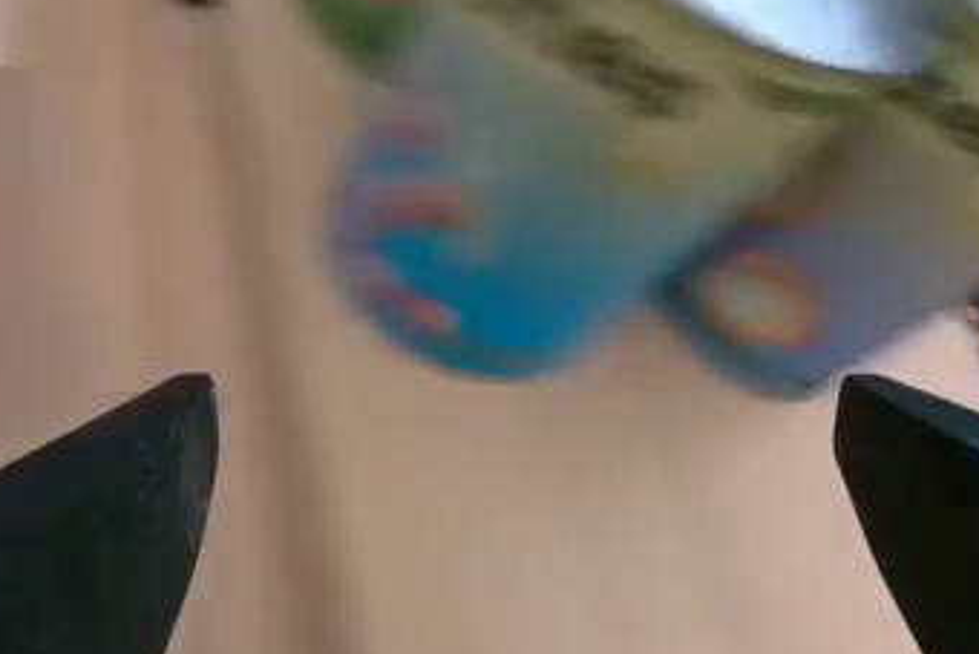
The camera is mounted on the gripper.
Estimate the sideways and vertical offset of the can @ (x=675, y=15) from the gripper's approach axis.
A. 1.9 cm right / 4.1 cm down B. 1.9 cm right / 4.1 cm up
B
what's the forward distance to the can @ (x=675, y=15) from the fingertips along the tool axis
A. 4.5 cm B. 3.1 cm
B
